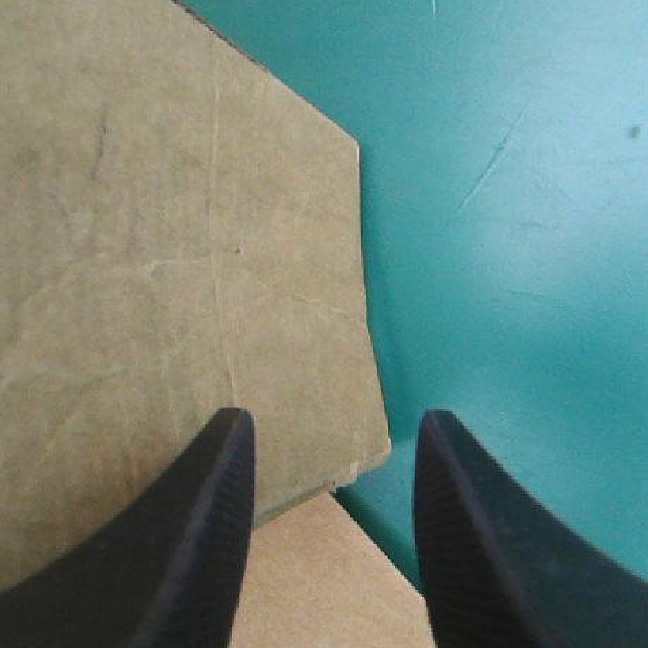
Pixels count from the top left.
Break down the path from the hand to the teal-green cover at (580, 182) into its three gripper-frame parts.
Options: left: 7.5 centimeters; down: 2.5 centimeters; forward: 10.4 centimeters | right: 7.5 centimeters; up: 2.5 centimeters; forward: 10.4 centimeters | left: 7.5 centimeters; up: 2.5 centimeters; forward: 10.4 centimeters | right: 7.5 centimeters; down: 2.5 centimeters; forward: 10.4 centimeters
right: 7.5 centimeters; up: 2.5 centimeters; forward: 10.4 centimeters
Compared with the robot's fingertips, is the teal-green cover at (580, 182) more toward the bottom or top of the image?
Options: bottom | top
top
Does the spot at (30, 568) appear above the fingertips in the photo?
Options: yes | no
no
